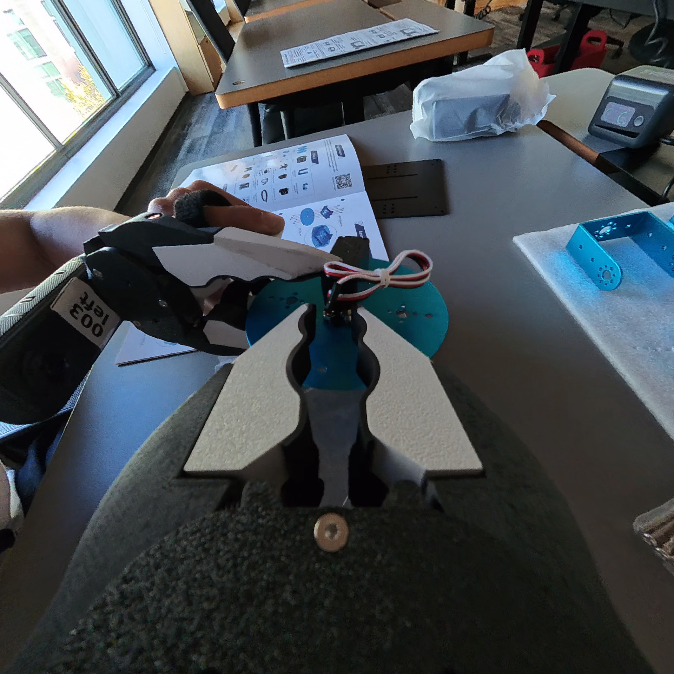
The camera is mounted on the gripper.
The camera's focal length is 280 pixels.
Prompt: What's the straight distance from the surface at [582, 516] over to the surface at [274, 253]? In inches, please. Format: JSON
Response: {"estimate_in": 8.7}

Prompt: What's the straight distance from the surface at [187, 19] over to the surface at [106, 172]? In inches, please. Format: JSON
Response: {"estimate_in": 97.6}

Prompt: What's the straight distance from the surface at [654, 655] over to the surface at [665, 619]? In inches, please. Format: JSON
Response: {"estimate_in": 0.7}

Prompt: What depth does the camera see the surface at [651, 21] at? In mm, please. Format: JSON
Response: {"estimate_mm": 2308}

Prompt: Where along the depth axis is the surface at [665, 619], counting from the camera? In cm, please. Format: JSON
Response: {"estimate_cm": 13.2}

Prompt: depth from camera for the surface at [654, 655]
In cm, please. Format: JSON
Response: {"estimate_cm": 12.7}

